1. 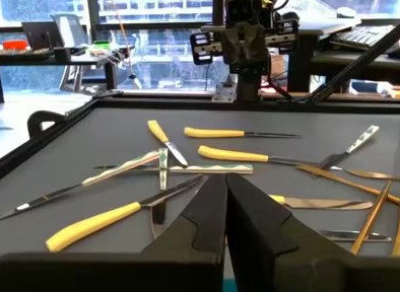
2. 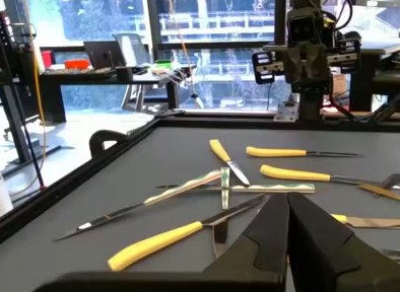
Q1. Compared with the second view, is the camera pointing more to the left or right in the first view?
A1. right

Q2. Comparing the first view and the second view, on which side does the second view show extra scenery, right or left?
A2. left

